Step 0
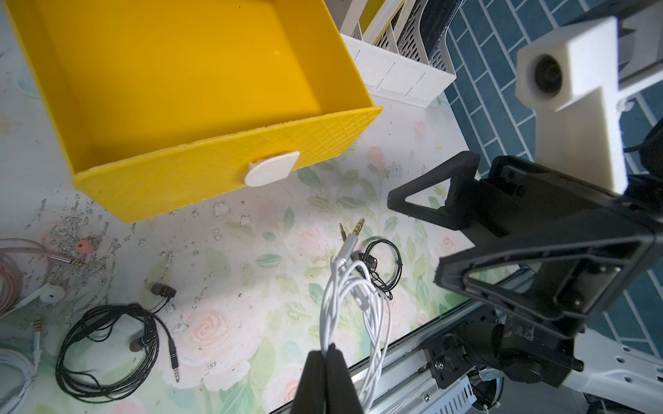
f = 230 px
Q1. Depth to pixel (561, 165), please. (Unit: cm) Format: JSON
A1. {"estimate_cm": 14.0}

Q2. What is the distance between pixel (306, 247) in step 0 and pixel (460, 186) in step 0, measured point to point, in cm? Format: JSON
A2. {"estimate_cm": 22.4}

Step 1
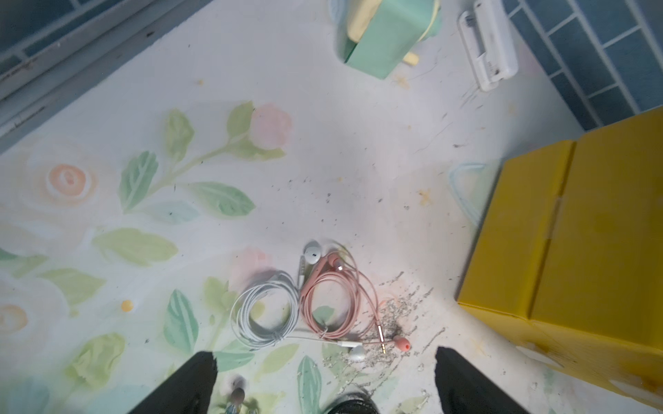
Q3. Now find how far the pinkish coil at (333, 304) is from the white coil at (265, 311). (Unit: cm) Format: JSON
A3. {"estimate_cm": 6.6}

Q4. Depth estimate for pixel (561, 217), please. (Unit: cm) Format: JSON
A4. {"estimate_cm": 21.9}

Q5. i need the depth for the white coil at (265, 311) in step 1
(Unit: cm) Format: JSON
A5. {"estimate_cm": 21.2}

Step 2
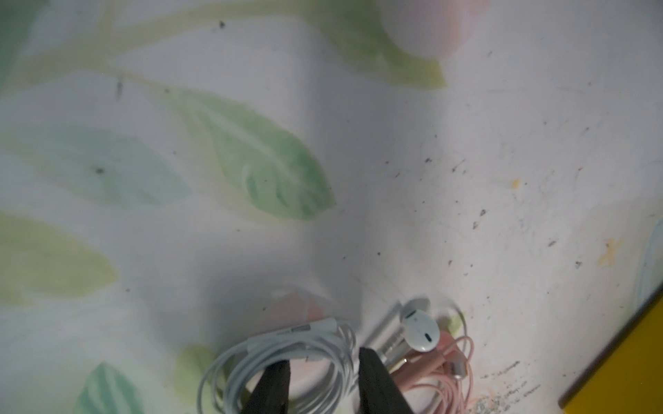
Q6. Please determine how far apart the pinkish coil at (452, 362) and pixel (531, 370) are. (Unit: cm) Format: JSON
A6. {"estimate_cm": 10.8}

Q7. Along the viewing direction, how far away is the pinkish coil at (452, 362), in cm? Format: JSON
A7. {"estimate_cm": 11.0}

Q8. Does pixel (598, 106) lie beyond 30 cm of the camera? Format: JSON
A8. {"estimate": false}

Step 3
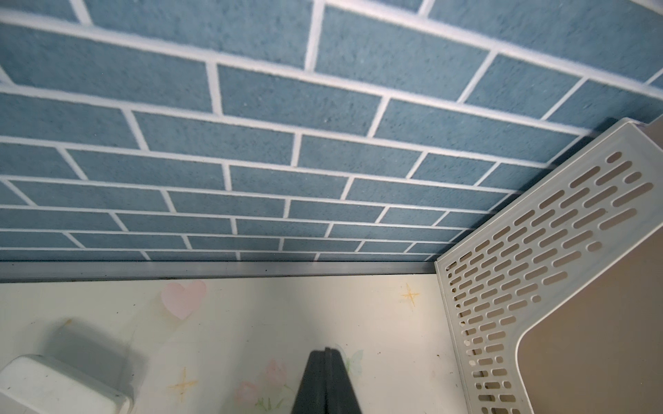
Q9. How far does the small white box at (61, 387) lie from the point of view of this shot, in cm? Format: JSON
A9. {"estimate_cm": 20.8}

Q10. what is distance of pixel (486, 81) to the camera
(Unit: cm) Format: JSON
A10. {"estimate_cm": 17.9}

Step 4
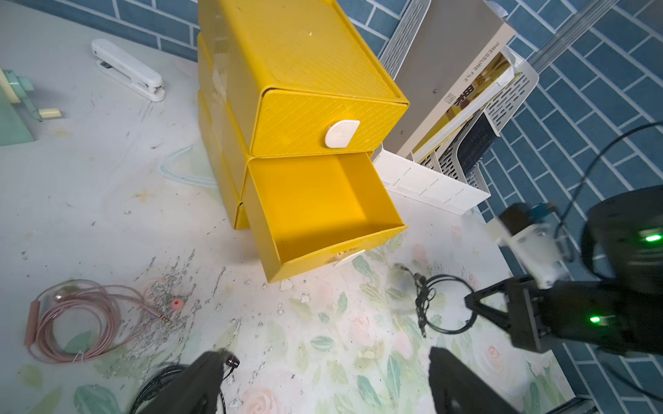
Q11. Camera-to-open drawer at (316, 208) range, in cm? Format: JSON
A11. {"estimate_cm": 32.3}

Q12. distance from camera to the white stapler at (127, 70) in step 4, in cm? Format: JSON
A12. {"estimate_cm": 37.0}

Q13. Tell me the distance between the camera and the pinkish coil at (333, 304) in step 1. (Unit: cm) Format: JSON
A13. {"estimate_cm": 23.3}

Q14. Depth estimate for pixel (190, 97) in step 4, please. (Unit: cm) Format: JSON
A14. {"estimate_cm": 43.3}

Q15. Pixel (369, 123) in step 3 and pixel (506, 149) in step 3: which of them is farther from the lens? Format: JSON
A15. {"estimate": "pixel (506, 149) in step 3"}

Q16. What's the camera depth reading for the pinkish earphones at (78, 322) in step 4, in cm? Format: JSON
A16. {"estimate_cm": 23.6}

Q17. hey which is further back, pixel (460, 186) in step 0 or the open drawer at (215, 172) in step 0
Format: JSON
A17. {"estimate": "pixel (460, 186) in step 0"}

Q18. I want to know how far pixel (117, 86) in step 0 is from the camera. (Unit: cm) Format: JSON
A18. {"estimate_cm": 15.3}

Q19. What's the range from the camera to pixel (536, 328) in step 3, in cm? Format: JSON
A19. {"estimate_cm": 26.9}

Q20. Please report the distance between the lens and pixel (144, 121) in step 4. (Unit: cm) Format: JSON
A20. {"estimate_cm": 37.1}

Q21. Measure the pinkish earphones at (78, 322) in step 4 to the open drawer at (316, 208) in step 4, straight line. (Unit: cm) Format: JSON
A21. {"estimate_cm": 27.8}

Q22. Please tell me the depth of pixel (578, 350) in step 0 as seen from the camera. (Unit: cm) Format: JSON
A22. {"estimate_cm": 27.8}

